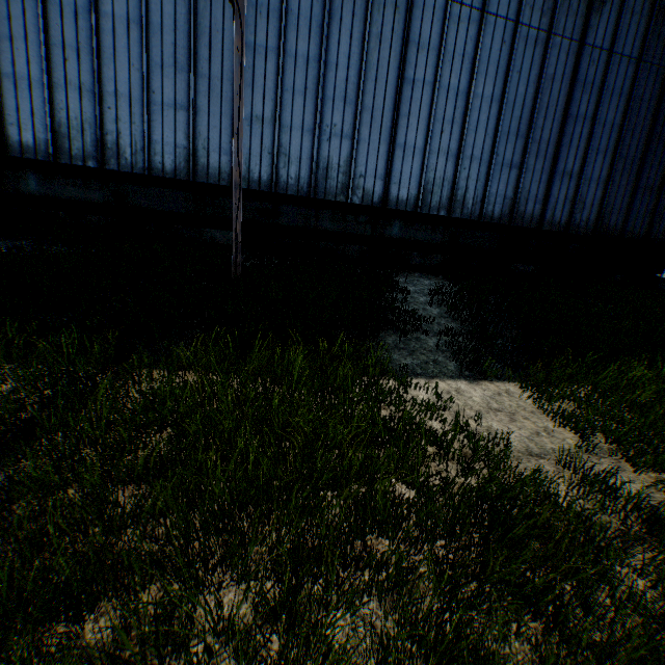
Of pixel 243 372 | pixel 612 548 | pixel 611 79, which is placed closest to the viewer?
pixel 612 548

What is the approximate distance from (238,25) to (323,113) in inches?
244

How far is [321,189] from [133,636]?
12929 millimetres

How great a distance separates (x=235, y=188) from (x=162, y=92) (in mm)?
6757

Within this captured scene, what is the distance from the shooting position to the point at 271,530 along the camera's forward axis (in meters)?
2.90

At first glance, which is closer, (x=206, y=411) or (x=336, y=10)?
(x=206, y=411)

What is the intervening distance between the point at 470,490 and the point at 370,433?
123cm

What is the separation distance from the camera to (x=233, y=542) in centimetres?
276

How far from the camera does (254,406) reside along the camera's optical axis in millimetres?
4559

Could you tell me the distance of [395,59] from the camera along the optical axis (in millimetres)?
12148

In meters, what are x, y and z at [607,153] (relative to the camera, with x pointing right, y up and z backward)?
(11.89, 7.76, -14.39)

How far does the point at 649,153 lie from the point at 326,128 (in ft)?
47.5

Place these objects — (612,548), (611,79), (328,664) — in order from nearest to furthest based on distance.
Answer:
1. (328,664)
2. (612,548)
3. (611,79)

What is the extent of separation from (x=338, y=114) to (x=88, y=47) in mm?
8204

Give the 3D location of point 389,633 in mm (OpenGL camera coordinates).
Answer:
(401, -2129, -2354)

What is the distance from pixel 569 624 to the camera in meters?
2.82

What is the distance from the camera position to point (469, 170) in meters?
13.5

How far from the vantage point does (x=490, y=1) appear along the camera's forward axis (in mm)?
12250

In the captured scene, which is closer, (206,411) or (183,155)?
(206,411)

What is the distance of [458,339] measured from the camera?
7996 mm

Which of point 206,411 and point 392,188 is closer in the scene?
point 206,411

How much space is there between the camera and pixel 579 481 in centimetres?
410

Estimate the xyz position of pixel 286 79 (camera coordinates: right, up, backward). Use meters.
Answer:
(-1.63, 8.91, -11.71)
